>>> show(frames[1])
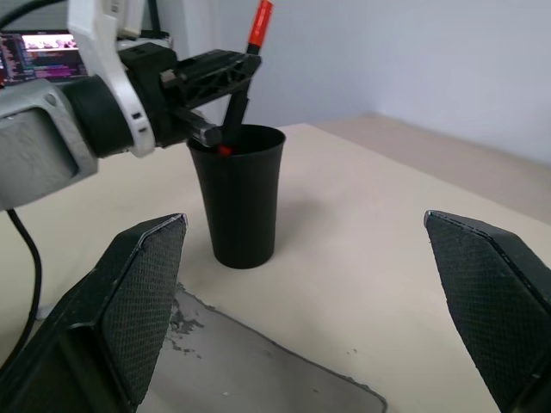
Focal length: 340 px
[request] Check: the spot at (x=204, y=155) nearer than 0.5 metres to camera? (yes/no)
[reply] yes
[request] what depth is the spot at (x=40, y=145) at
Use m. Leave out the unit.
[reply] 0.169
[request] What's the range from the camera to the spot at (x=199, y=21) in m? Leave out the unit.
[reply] 1.059
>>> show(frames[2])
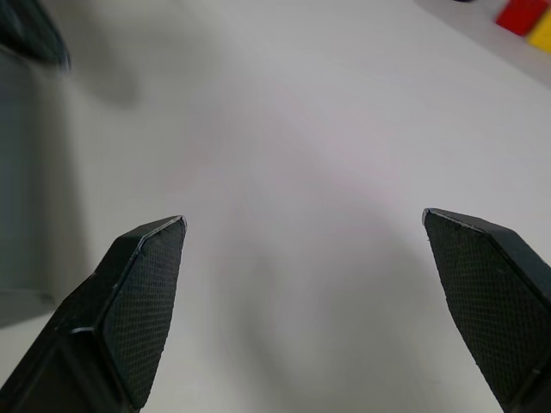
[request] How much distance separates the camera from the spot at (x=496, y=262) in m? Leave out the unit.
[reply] 0.069
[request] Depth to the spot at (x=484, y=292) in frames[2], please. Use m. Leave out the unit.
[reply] 0.072
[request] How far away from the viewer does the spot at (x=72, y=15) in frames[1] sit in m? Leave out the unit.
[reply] 0.171
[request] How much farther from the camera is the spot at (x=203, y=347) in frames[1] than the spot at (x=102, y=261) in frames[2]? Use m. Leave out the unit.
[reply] 0.163
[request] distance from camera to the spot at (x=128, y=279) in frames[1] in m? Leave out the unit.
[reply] 0.066
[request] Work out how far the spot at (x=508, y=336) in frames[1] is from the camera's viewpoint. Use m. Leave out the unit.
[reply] 0.066
